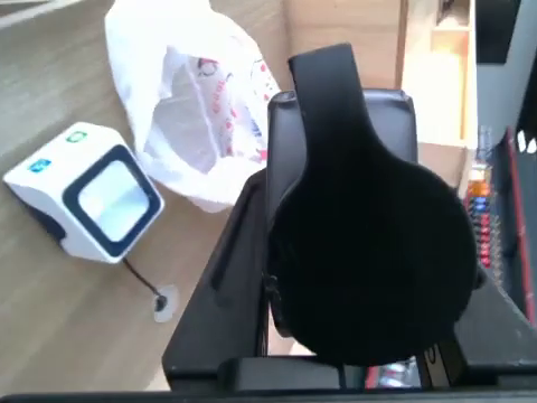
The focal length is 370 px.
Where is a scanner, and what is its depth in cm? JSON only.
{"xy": [91, 204], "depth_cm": 34.4}
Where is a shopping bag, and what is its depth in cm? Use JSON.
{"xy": [199, 124], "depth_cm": 58.2}
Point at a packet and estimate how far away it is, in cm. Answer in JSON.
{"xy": [236, 106], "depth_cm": 53.3}
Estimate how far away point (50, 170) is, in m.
0.312
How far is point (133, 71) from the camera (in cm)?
37.4
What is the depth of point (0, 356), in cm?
35.3
